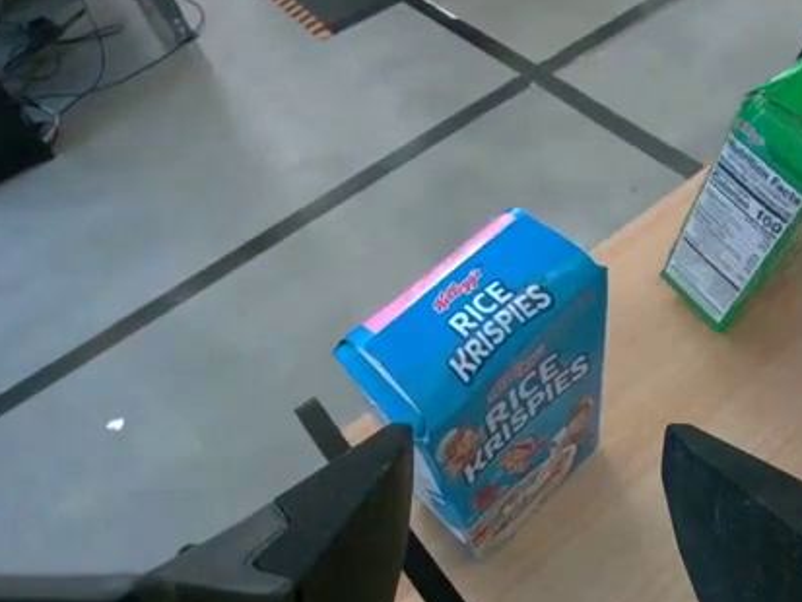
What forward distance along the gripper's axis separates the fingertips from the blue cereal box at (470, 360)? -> 5.6cm.
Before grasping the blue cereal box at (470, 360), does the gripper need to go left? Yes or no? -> Yes.
